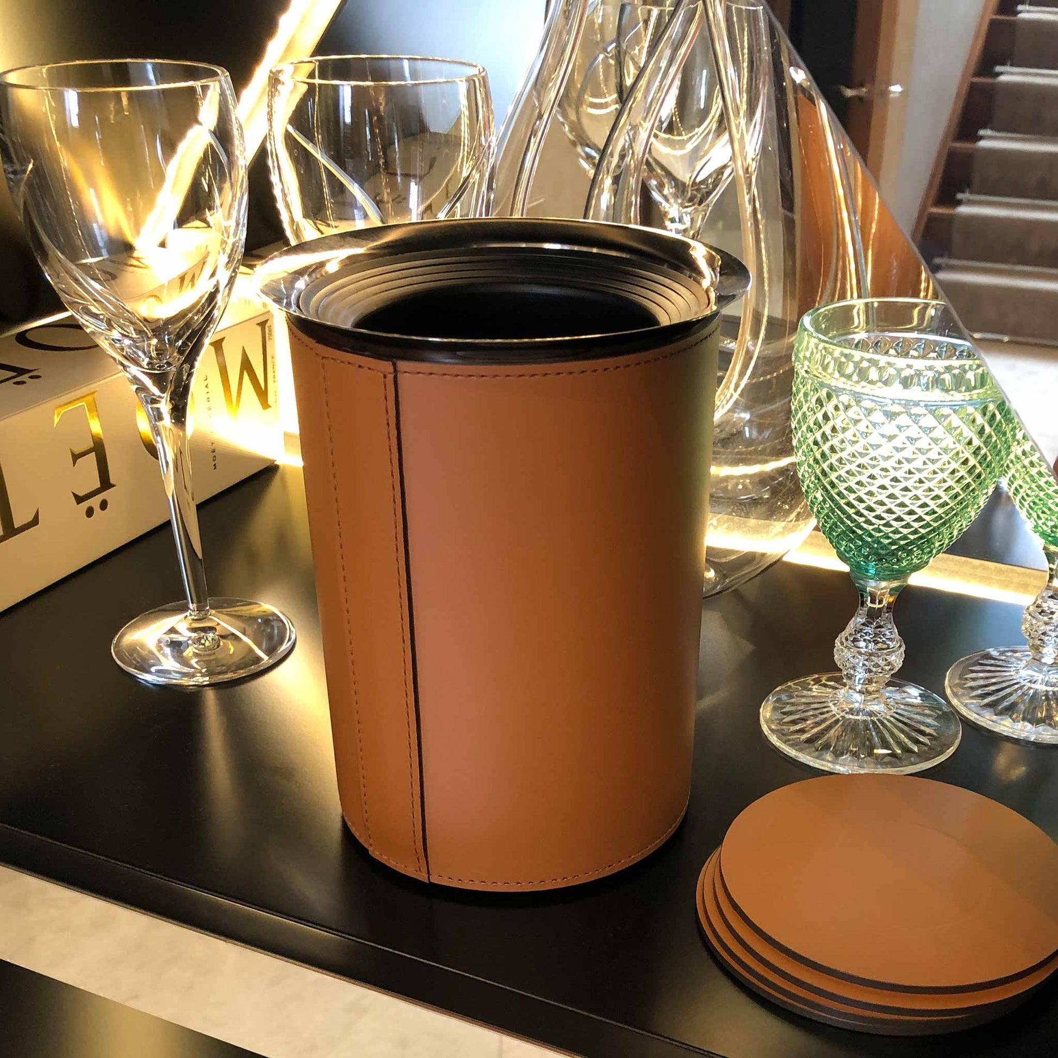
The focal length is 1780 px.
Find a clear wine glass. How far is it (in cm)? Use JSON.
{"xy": [378, 142], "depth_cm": 71.7}
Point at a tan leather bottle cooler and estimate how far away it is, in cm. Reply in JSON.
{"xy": [510, 532], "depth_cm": 52.7}
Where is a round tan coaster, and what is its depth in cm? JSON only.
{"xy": [808, 1000], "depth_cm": 54.3}
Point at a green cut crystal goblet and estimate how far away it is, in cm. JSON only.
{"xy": [883, 514], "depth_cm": 62.4}
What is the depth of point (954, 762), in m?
0.662
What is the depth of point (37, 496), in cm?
77.0
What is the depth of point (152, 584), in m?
0.818
